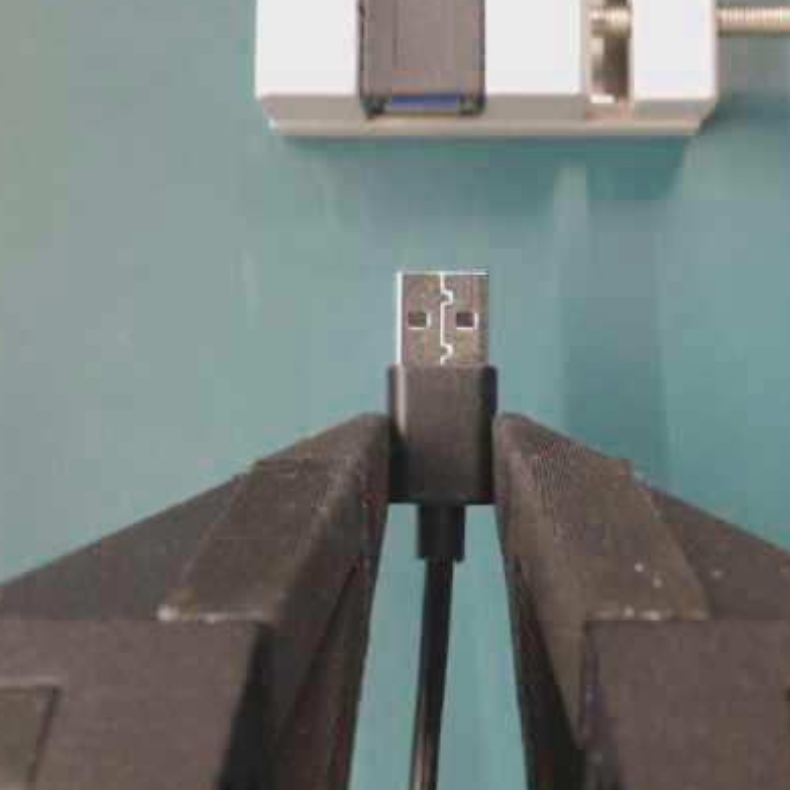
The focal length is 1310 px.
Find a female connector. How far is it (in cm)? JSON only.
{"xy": [421, 25], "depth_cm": 17.0}
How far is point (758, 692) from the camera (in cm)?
7.9
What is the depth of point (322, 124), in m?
0.185
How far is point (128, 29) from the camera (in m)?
0.205
